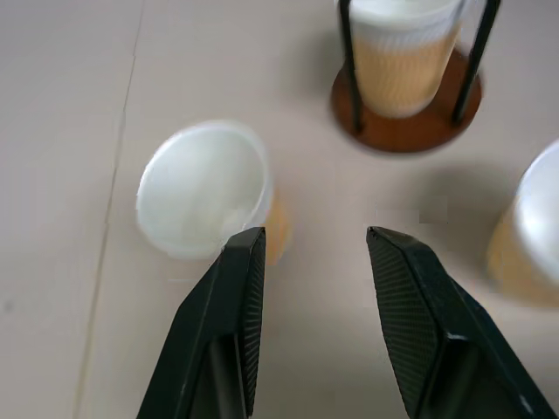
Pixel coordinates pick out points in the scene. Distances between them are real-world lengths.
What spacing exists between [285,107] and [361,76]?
0.079 metres

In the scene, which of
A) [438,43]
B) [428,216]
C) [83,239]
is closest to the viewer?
[438,43]

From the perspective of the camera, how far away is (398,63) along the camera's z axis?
0.639 ft

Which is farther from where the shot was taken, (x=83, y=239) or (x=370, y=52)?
(x=83, y=239)

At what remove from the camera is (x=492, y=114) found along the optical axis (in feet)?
0.786

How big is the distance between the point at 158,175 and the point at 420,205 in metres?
0.170

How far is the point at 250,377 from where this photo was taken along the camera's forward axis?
0.071m

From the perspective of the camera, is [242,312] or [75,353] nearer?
[242,312]

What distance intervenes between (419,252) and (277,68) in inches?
10.51

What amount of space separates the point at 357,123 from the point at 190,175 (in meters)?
0.122

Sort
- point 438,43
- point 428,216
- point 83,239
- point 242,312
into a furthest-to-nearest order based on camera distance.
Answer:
1. point 83,239
2. point 428,216
3. point 438,43
4. point 242,312

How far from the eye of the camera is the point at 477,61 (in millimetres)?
190

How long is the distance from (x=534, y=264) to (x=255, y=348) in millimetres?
131

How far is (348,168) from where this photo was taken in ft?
0.840

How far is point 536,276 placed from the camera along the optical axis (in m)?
0.149

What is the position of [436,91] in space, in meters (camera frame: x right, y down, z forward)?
(0.107, -0.084, 0.234)

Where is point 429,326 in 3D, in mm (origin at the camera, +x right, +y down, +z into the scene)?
(28, 21, 64)

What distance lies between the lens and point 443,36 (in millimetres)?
180

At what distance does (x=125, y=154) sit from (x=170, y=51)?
0.120 meters

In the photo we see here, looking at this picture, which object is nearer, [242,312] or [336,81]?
[242,312]

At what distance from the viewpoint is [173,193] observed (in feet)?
0.680

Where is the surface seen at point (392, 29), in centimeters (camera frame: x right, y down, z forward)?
(5.7, -9.5, 17.4)

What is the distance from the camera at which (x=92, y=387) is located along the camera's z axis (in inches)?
10.08
